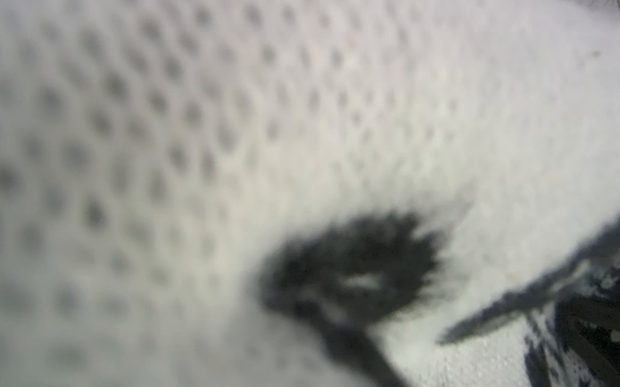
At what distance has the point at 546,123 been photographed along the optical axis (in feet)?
0.23

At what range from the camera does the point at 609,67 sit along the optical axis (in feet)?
0.25

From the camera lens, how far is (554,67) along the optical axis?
68 millimetres

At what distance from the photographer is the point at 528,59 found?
0.213ft

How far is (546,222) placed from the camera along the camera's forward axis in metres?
0.08

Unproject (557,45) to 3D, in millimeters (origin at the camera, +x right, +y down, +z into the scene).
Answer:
(43, -25, 68)

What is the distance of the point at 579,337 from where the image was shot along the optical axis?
8.35 inches

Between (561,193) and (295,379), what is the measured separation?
61 millimetres

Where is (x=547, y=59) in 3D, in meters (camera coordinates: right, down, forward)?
(0.041, -0.022, 0.067)

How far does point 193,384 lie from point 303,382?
0.060ft

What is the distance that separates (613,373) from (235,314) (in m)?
0.22

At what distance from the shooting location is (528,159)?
0.07 m

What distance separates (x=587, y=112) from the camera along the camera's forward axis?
7.3 centimetres

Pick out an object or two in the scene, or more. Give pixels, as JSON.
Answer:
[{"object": "scarf", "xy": [218, 92]}]
